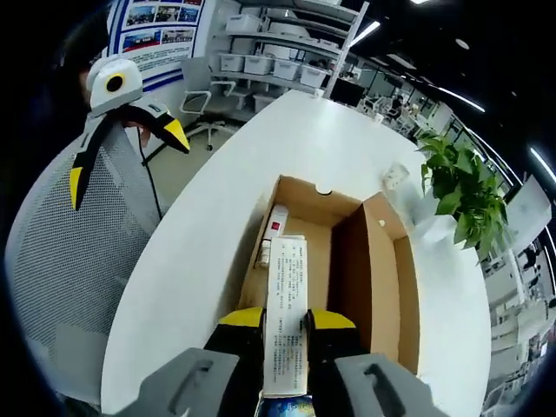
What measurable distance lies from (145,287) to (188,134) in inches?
73.21

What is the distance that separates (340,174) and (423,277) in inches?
14.55

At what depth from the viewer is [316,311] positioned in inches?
4.07

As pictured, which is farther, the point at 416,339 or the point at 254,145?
the point at 254,145

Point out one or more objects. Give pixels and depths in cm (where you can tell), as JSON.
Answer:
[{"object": "plant", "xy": [460, 187]}, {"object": "open box", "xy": [347, 252], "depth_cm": 29.3}, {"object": "grey mesh chair", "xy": [78, 252]}]

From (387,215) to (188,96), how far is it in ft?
6.047

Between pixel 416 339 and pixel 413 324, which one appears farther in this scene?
pixel 413 324

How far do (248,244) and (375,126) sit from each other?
127.1cm

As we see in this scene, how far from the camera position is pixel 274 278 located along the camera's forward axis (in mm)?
119

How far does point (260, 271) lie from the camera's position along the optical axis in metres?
0.275

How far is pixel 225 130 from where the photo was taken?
177.5cm

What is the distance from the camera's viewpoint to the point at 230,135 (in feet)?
6.116

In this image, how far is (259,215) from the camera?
13.48 inches

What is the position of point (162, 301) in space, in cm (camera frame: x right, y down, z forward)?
(-18.3, 11.4, 20.4)

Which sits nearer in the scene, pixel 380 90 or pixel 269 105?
pixel 269 105

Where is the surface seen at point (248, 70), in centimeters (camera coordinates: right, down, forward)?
(-45.0, -174.4, 150.8)

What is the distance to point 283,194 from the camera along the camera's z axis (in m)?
0.312

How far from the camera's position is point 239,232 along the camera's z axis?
30.9 cm
